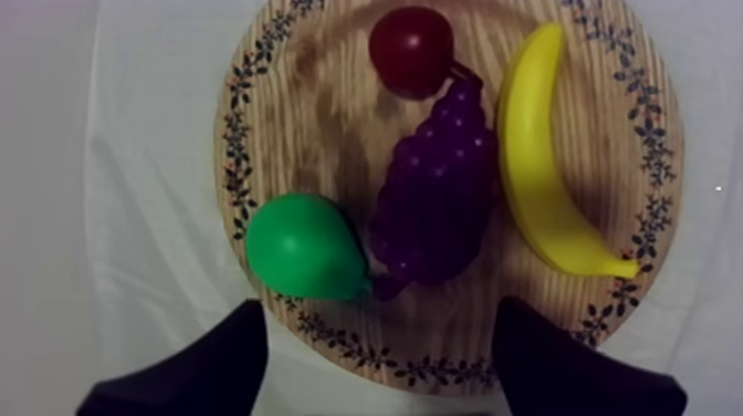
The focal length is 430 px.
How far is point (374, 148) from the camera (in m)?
0.284
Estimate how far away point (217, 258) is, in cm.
35.4
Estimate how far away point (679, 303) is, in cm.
23.2
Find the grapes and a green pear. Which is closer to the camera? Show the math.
Grapes: pixel (436, 199), depth: about 22.8 cm
Green pear: pixel (301, 246), depth: about 25.3 cm
Depths: 22.8 < 25.3
Closer: grapes
